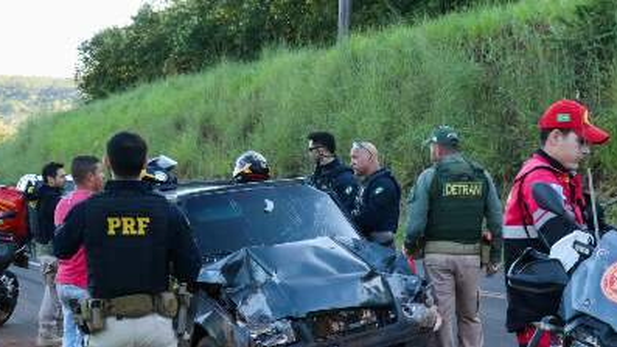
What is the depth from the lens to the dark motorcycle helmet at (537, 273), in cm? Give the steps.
Edges: (505, 277), (568, 277)
Physical size across the line of sight ≈ 26.3 cm
Size in the image = 568 − 505 = 63 px
Focal length ≈ 1100 px
Distance = focal length × physical size ÷ size in the image = 1100 × 26.3 ÷ 63 = 459.2 cm
